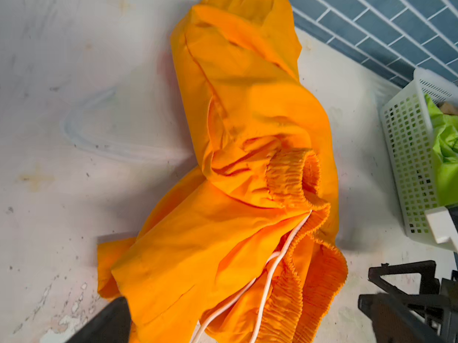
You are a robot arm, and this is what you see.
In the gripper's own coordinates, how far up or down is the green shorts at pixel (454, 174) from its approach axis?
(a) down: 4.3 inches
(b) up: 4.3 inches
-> a
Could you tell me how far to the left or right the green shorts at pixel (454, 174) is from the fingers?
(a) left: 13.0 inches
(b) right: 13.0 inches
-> b
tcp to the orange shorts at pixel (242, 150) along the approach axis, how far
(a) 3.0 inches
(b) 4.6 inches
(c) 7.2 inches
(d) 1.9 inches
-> c
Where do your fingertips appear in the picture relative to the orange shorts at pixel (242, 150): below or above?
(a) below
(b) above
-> a
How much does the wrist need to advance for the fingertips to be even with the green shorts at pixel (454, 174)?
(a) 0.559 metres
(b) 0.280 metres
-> b
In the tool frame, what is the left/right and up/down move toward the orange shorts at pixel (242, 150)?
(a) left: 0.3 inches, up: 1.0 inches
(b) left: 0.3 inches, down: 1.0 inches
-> b
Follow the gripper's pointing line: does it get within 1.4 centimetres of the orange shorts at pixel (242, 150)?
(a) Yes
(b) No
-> b
